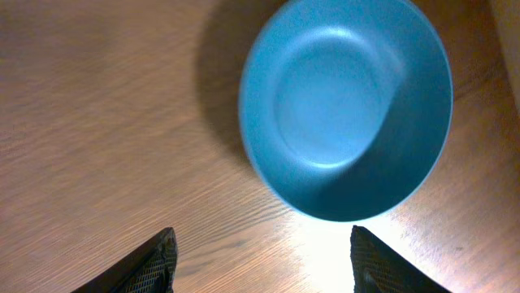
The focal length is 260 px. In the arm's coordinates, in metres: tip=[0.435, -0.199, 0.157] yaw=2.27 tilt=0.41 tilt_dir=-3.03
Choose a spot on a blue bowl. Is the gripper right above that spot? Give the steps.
Blue bowl: pixel (345, 102)
Where the gripper would land: (218, 167)
Offset right in the picture ≈ 0.130 m
Offset up in the picture ≈ 0.063 m
Picture right, in the arm's axes = (cos(yaw), sin(yaw)) = (cos(2.27), sin(2.27)) = (-0.644, 0.765)
Picture up, in the arm's axes = (-sin(yaw), cos(yaw)) = (-0.765, -0.644)
Move = offset right × picture right + offset up × picture up = 0.130 × (-0.644, 0.765) + 0.063 × (-0.765, -0.644) = (-0.132, 0.059) m
Goal = tip + move = (0.435, -0.199) + (-0.132, 0.059) = (0.303, -0.140) m
Distance to move = √((-0.132)² + 0.059²) = 0.145 m
Lined up (within 0.02 m)? 0.145 ≥ 0.02, so no
